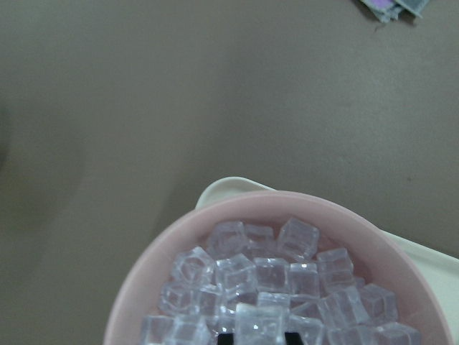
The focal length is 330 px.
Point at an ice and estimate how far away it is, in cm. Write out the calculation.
Pixel: (271, 269)
Edge pixels: (271, 258), (271, 291)
Apparent size = 291 − 258 = 33 px
Real size ≈ 2.3 cm
Depth = focal length × real size ÷ apparent size = 330 × 2.3 ÷ 33 = 23.0 cm
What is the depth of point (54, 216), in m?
0.32
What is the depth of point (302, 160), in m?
0.32
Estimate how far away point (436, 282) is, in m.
0.28
